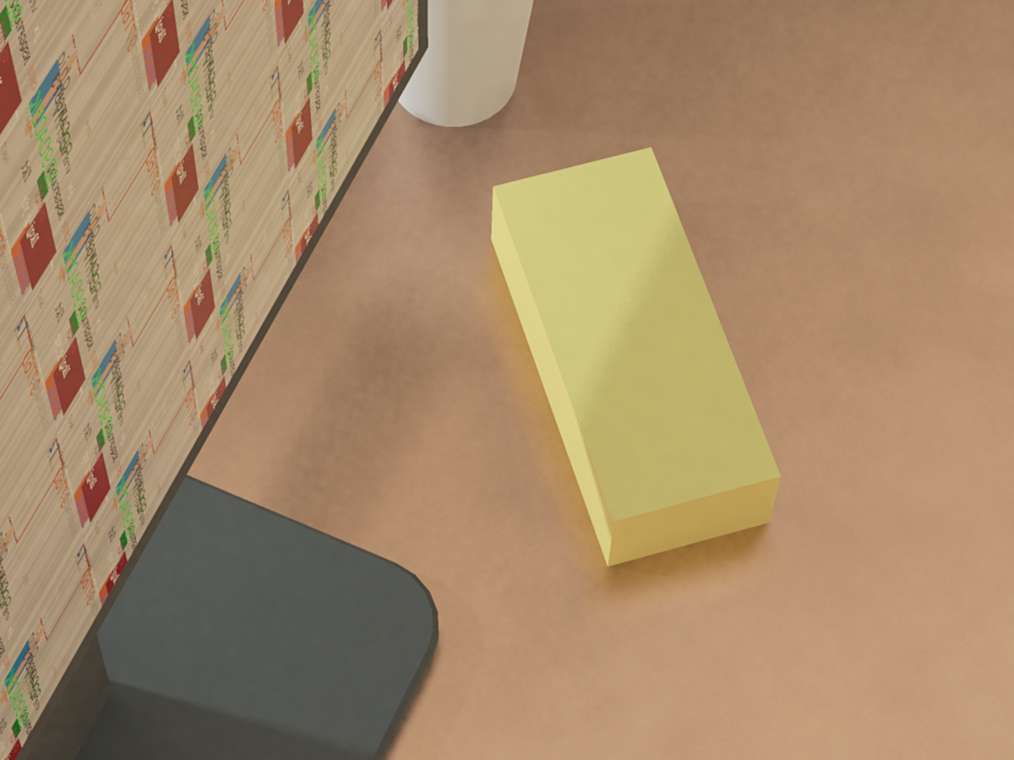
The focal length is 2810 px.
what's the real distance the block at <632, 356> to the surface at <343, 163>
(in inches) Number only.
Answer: 5.0
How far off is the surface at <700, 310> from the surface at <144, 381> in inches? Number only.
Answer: 9.6
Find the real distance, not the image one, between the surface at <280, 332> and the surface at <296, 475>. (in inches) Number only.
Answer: 2.3
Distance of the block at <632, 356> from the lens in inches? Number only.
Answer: 38.0
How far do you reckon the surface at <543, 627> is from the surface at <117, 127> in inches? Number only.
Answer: 12.4
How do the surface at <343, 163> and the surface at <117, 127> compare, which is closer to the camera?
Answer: surface at <117, 127>
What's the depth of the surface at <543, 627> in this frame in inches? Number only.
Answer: 37.6
